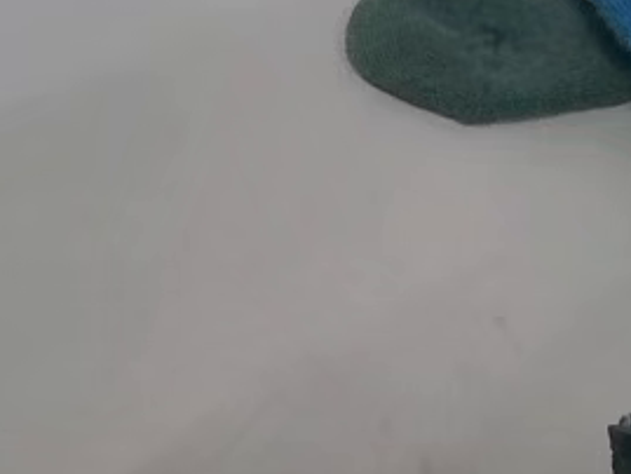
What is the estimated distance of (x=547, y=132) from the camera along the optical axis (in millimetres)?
224

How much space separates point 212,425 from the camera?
151 millimetres

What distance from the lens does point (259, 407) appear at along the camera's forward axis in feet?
0.508

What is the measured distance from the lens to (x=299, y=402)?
0.156 metres

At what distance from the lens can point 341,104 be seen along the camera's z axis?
0.233 meters

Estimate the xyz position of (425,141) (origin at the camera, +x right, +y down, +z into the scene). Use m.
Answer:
(0.025, -0.021, 0.221)

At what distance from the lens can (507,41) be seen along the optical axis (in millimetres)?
247

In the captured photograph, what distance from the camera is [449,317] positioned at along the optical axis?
0.174 metres

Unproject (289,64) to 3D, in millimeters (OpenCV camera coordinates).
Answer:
(-7, -44, 248)

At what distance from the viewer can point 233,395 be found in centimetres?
15.7

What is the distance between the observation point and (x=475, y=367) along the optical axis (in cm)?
16.4

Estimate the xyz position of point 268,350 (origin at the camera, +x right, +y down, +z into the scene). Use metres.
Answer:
(-0.009, 0.020, 0.165)
